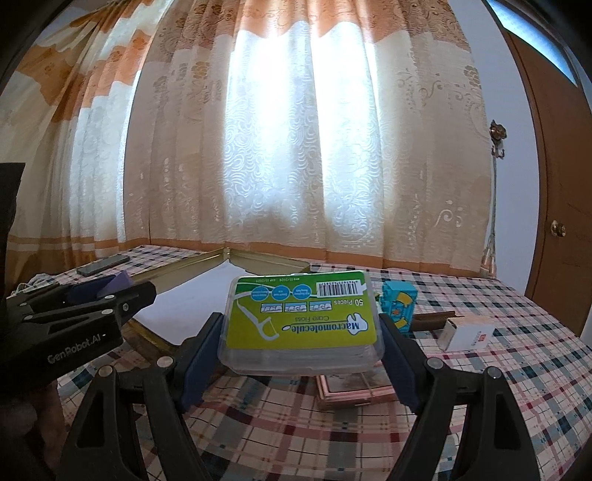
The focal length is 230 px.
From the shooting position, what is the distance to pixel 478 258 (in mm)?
491

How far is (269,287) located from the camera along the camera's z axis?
4.65 inches

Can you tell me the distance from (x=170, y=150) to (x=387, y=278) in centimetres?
71.4

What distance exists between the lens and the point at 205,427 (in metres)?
0.12

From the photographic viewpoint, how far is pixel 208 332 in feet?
0.30

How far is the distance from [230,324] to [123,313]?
0.08 m

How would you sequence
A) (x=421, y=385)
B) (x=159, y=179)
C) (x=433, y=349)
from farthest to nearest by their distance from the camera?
(x=159, y=179), (x=433, y=349), (x=421, y=385)

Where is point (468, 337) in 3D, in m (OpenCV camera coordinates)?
(0.209, 0.102, 0.208)

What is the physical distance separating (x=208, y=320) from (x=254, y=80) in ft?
2.10

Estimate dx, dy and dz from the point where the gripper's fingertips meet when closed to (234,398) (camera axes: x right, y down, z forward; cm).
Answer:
(-5.4, 8.2, 2.7)

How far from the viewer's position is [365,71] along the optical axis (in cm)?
42.0

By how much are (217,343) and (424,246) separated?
22.14 inches

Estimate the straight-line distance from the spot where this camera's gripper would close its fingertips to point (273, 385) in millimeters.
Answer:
102

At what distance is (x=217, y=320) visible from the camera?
104 mm

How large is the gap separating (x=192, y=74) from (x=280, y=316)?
782mm

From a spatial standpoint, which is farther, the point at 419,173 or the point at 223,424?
the point at 419,173

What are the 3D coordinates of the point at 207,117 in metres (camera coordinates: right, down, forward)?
(-0.254, -0.383, 0.515)

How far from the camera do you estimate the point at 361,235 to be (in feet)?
1.79

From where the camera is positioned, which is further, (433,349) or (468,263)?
(468,263)

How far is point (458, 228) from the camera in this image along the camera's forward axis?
482 millimetres

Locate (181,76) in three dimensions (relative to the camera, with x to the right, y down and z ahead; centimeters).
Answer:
(-37.8, -57.8, 48.9)

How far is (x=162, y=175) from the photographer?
1.963ft

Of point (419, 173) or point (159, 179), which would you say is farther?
point (159, 179)

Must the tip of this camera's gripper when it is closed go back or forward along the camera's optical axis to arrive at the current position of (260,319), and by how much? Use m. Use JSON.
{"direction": "back", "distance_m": 0.025}

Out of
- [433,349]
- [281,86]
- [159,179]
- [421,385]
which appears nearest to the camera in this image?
[421,385]

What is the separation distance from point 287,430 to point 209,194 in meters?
0.59

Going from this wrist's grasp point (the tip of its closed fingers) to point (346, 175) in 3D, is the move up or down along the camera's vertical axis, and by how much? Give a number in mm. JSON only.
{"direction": "up", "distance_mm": 226}
